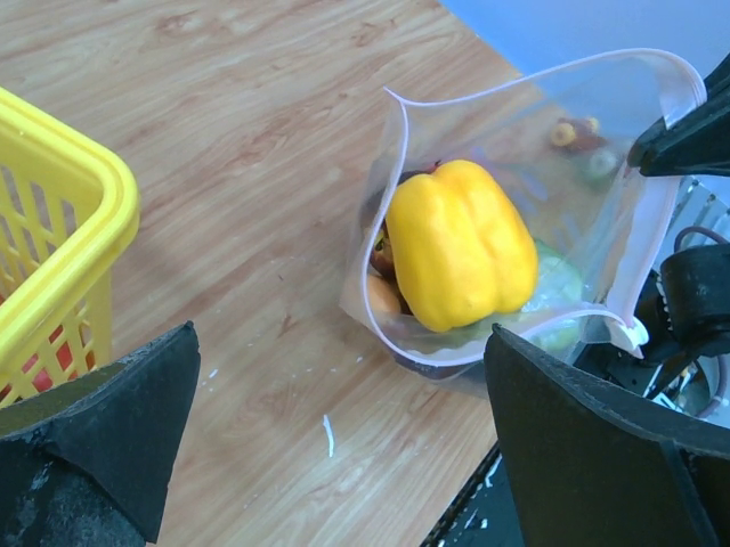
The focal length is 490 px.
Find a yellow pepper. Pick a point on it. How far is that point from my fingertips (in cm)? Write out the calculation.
Where the fingertips would meet: pixel (341, 336), depth ≈ 14.9 cm
Yellow pepper: pixel (467, 255), depth ≈ 22.1 cm
Forward = object depth - fingertip depth = 22.1 - 14.9 = 7.2 cm
Right of the fingertips ≈ 5.5 cm
Down from the fingertips ≈ -2.7 cm
Distance = √(forward² + right² + down²) = √(7.2² + 5.5² + (-2.7)²) = 9.5 cm
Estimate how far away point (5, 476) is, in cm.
6.3
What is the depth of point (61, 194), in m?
0.20
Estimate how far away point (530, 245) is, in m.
0.23
